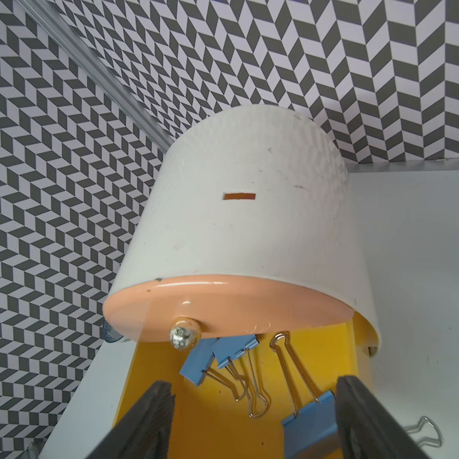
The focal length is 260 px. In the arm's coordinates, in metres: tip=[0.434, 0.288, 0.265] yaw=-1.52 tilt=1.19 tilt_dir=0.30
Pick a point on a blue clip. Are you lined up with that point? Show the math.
Blue clip: at (308, 425)
Going straight down, the gripper lands at: (367, 429)
Gap right in the image ≈ -0.022 m
Gap up in the image ≈ -0.003 m
Image right, in the arm's axes = (cos(yaw), sin(yaw)) = (cos(-1.52), sin(-1.52)) = (0.051, -0.999)
Image up, in the arm's axes = (-sin(yaw), cos(yaw)) = (0.999, 0.051)
Move = gap right × image right + gap up × image up = -0.022 × (0.051, -0.999) + (-0.003) × (0.999, 0.051) = (-0.004, 0.022) m
Goal = tip + move = (0.434, 0.288) + (-0.004, 0.022) = (0.430, 0.310) m
Length of the move = √((-0.004)² + 0.022²) = 0.022 m
Lined up (within 0.02 m)? 0.022 ≥ 0.02, so no
